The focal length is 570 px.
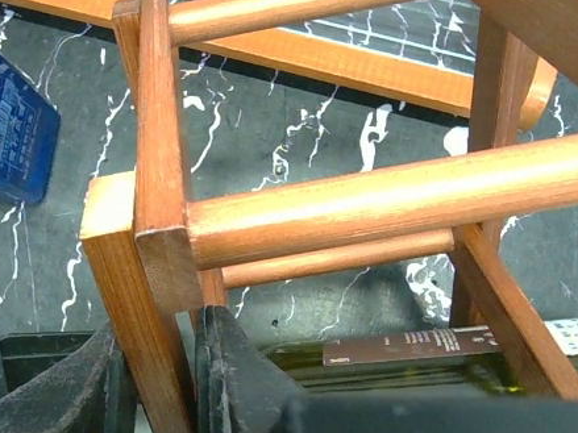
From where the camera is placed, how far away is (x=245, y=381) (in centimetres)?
9.0

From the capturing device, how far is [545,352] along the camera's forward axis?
19.7 centimetres

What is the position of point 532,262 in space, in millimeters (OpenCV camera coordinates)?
(132, 26, 336)

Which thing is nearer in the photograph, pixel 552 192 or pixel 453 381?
pixel 552 192

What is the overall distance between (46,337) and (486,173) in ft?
0.699

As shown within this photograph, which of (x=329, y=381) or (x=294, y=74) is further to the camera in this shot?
(x=294, y=74)

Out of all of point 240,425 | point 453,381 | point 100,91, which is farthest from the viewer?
point 100,91

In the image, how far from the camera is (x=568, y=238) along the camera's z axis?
1.112 feet

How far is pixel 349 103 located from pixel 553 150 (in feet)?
0.788

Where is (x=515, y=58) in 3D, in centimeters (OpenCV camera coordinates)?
(7.0, -4.9, 19.5)

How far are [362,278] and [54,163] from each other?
192mm

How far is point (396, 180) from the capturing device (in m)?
0.105

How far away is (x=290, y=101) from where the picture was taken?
1.119ft

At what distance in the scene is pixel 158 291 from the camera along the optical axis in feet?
0.325

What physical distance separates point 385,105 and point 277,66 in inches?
2.66

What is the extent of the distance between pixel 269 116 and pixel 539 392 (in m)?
0.207

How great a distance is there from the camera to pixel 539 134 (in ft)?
1.135

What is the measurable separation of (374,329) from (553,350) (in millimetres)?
134

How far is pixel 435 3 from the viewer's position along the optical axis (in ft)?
1.161

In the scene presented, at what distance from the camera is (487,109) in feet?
0.686

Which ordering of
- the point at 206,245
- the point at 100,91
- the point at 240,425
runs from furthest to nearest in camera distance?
1. the point at 100,91
2. the point at 206,245
3. the point at 240,425

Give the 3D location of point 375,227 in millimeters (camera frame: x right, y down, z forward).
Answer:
(15, 2, 104)

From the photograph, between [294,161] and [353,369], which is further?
[294,161]
